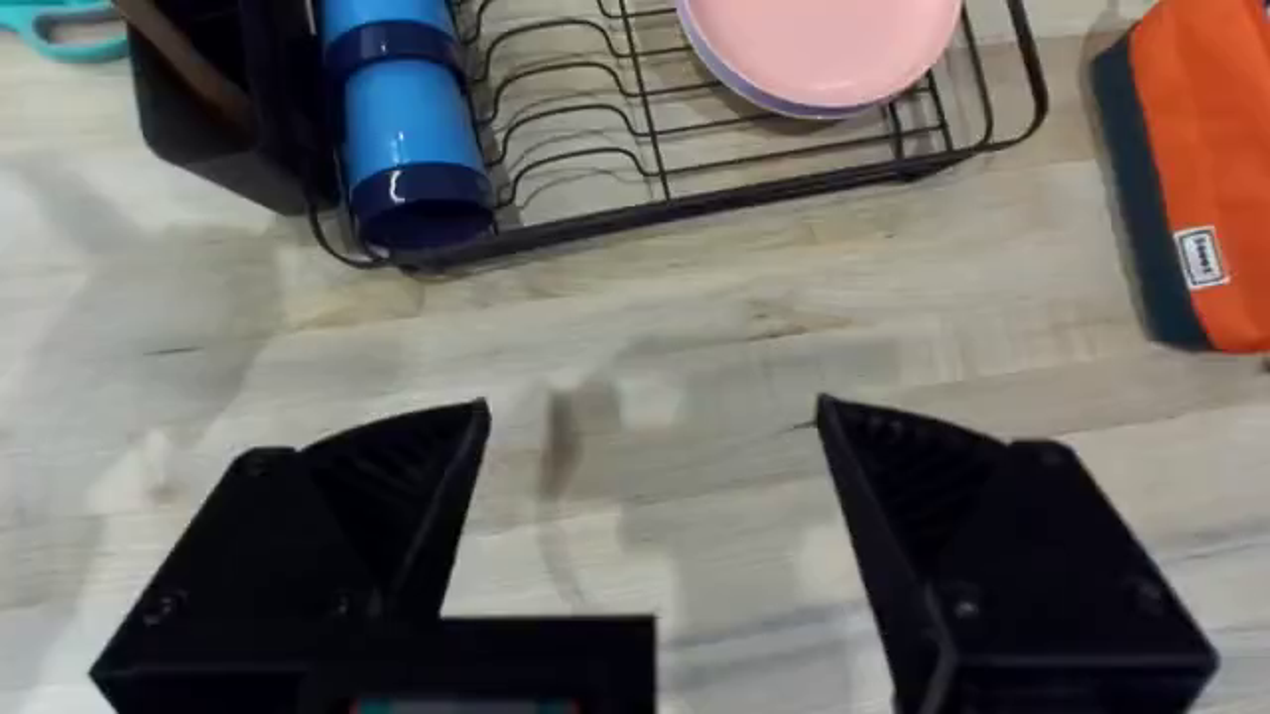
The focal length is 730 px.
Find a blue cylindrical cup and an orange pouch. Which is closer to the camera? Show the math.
Blue cylindrical cup: at (403, 110), depth: about 37.6 cm
Orange pouch: at (1191, 169), depth: about 44.3 cm
Comparison: 37.6 < 44.3
Answer: blue cylindrical cup
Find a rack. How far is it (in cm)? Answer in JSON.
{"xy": [755, 137], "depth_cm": 48.0}
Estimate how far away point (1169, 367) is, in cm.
48.4
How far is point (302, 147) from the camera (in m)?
0.372
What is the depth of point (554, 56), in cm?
47.6
